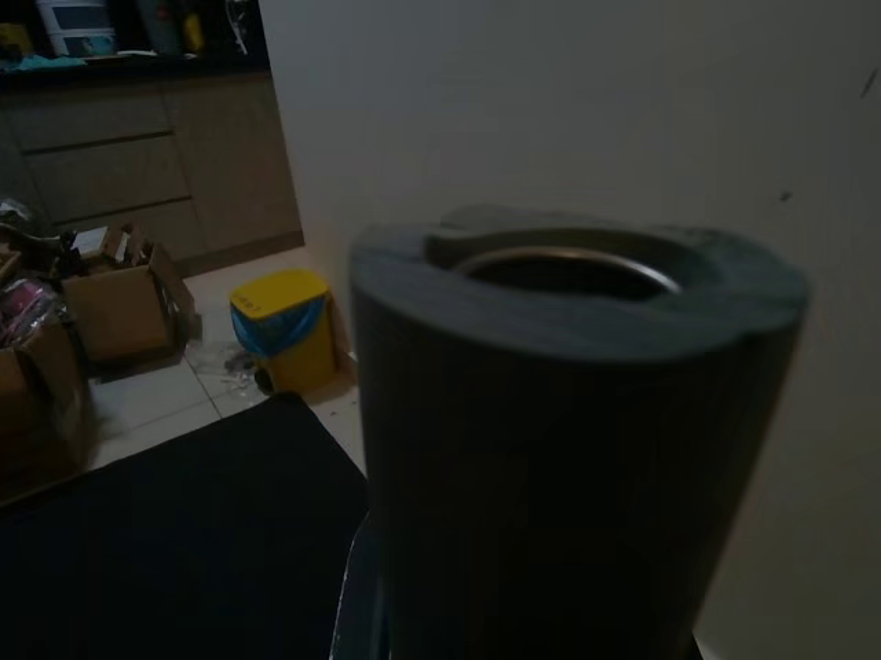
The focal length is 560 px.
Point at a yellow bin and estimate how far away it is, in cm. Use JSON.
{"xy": [280, 310], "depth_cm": 131.0}
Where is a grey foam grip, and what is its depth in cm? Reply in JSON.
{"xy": [565, 440], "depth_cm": 8.5}
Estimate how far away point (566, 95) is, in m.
0.62
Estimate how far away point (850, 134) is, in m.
0.42
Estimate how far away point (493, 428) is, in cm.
10.2
